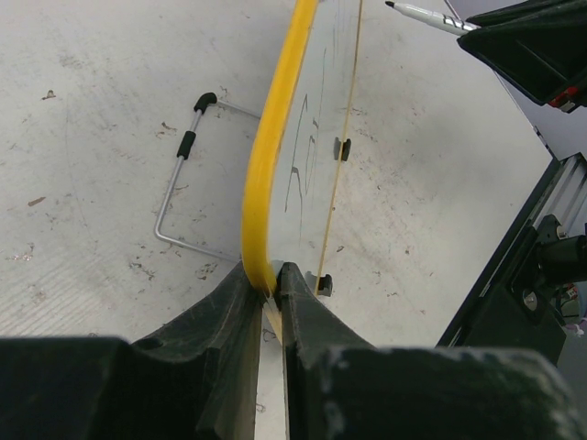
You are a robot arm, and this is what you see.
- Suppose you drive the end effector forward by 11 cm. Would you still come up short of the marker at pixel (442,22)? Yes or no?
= yes
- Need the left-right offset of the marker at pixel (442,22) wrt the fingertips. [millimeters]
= 122 right
